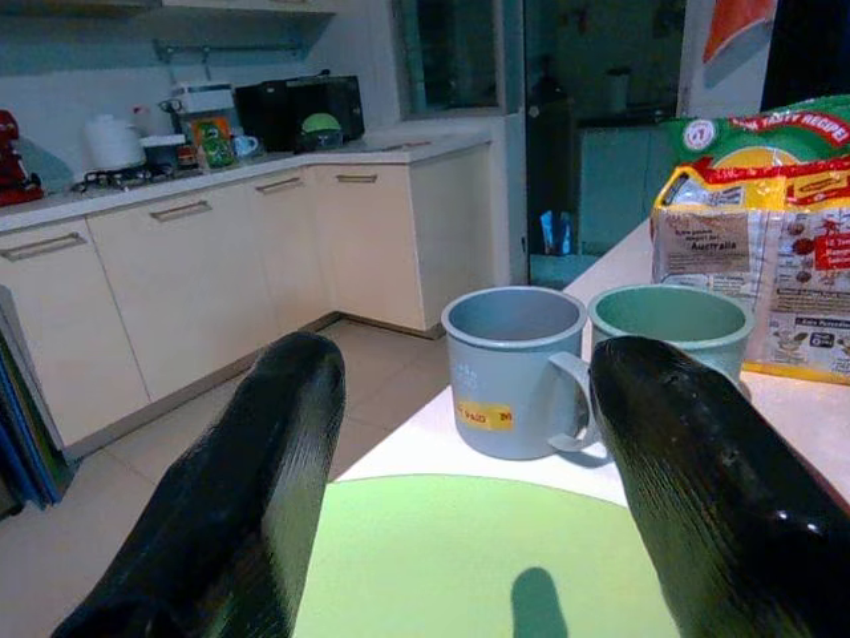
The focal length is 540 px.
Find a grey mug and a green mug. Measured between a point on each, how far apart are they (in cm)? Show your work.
Grey mug: pixel (514, 370), depth: about 28.4 cm
Green mug: pixel (674, 324), depth: about 32.8 cm
Gap in the image plane: about 10.7 cm
Depth gap = 32.8 - 28.4 = 4.4 cm
Distance = sqrt(gap in the image plane^2 + depth gap^2) = sqrt(10.7^2 + 4.4^2) = 11.6 cm
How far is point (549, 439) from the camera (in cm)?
30.5
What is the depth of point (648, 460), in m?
0.079
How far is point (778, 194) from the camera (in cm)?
34.1
